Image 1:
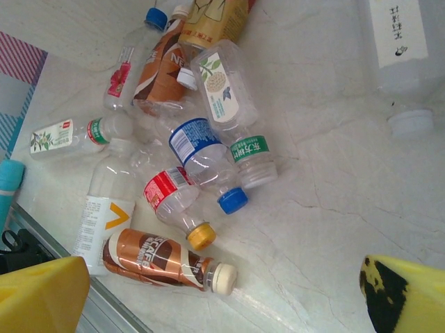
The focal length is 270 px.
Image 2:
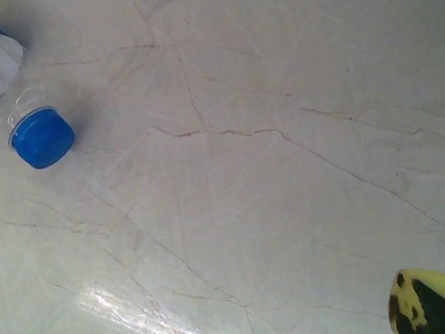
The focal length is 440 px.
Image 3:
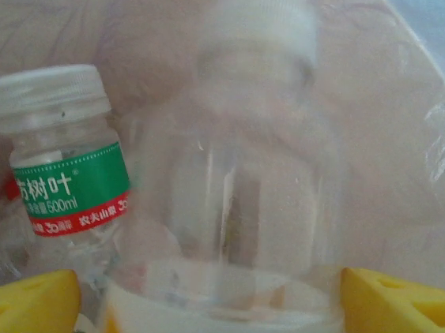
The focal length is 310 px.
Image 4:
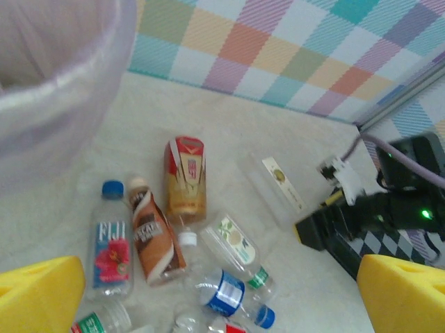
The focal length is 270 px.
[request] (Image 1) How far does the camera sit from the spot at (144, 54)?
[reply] 38.6 cm.
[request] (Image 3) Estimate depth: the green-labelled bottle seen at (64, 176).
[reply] 11.1 cm.
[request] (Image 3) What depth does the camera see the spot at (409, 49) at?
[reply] 12.7 cm.
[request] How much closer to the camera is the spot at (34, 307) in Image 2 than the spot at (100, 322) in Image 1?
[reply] 13.6 cm.
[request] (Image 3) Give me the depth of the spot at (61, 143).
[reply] 11.2 cm.
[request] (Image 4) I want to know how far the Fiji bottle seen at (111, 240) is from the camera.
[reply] 34.7 cm.
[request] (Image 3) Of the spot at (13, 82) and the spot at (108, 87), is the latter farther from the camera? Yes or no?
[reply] Yes.
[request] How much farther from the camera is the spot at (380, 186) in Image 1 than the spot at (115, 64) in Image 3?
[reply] 8.0 cm.
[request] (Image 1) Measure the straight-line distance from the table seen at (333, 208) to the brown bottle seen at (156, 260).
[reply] 20.0 cm.
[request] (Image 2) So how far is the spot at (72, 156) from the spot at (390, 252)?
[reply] 17.3 cm.
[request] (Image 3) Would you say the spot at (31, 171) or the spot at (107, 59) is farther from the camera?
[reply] The spot at (107, 59).
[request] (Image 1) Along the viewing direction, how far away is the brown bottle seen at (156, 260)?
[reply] 30.8 cm.
